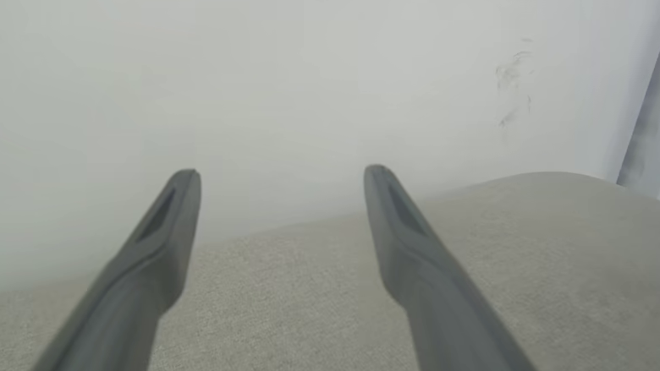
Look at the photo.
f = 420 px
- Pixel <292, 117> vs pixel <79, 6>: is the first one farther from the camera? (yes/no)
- Yes
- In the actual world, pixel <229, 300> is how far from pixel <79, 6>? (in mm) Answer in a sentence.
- That's roughly 334 mm.
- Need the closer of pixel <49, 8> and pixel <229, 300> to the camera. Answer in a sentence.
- Pixel <229, 300> is closest.
